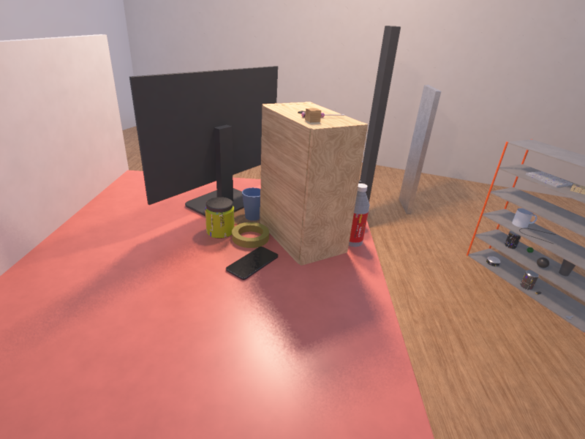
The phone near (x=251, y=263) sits 39 inches from the camera.
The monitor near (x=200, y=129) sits 44 inches from the camera.
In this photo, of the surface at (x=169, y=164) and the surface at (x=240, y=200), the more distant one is the surface at (x=240, y=200).
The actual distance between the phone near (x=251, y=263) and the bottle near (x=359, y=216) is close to 13 inches.
